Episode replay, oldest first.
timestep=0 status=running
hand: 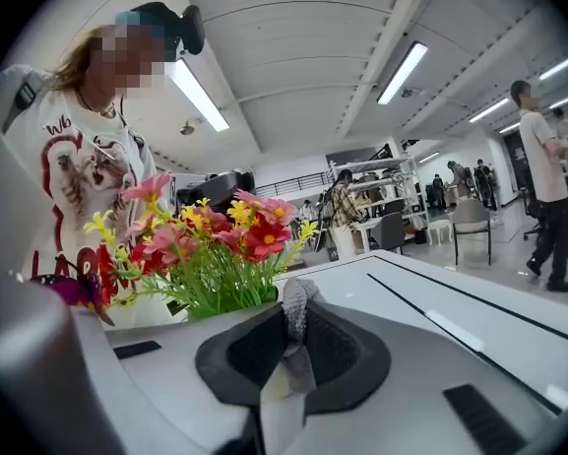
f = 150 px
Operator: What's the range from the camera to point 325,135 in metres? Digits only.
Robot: 3.2
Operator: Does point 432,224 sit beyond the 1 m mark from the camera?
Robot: Yes
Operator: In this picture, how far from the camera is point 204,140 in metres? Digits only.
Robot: 2.5
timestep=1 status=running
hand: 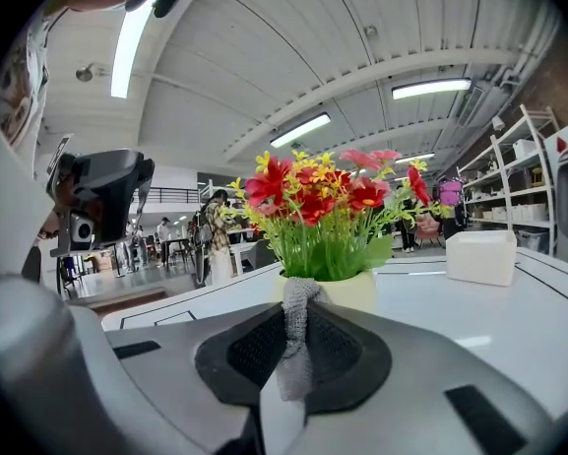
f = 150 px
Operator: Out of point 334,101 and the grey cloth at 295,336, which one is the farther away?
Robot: point 334,101
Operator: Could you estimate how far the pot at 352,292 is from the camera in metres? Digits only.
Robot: 0.1
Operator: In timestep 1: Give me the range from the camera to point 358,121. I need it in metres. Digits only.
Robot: 2.5
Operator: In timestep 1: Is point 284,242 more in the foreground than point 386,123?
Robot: Yes
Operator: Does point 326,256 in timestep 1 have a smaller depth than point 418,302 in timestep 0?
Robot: Yes
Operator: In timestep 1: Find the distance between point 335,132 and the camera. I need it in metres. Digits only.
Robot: 2.9
